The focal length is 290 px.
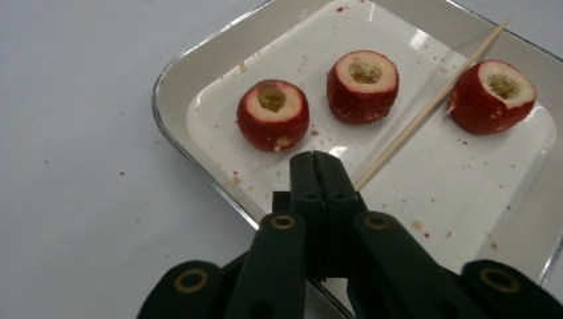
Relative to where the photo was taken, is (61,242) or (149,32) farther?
(149,32)

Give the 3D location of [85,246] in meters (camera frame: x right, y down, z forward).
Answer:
(-0.071, 0.032, 0.104)

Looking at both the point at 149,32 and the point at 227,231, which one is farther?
the point at 149,32

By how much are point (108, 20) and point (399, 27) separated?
16.1cm

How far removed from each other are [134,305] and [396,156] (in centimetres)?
11.4

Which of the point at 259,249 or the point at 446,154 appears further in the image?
the point at 446,154

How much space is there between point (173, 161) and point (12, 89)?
0.287 ft

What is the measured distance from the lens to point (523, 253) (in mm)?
107

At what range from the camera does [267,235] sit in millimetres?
64

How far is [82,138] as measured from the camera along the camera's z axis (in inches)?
4.86

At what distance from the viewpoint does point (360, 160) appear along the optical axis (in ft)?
0.397

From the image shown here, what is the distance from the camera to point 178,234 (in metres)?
0.107

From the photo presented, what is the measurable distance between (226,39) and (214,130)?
0.143ft

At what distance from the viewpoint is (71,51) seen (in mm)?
146

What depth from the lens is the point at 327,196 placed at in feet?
0.251

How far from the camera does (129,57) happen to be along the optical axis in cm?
14.5

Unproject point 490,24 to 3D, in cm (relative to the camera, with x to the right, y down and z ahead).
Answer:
(10.2, -6.6, 14.0)
